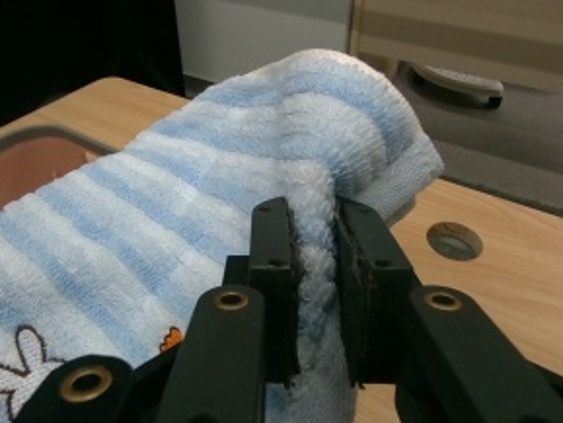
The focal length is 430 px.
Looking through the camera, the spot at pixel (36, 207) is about fourteen centimetres away.
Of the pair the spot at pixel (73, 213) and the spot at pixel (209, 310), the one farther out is the spot at pixel (73, 213).
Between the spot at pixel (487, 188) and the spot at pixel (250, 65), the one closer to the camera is the spot at pixel (487, 188).
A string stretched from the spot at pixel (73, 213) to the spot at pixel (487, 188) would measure one hundred forty-one centimetres.
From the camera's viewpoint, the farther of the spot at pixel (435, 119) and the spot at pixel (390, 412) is the spot at pixel (435, 119).
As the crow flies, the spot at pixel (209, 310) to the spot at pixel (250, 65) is one hundred sixty centimetres.
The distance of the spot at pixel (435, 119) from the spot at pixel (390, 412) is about one hundred fifty-five centimetres.
